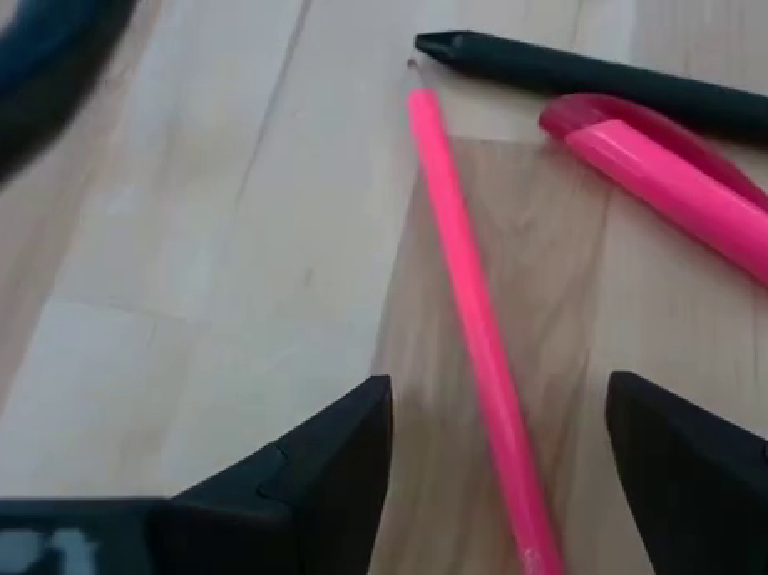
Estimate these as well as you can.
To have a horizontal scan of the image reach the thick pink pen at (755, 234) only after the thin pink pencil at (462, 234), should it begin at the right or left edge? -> left
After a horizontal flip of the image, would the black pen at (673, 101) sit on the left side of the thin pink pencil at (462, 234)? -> yes
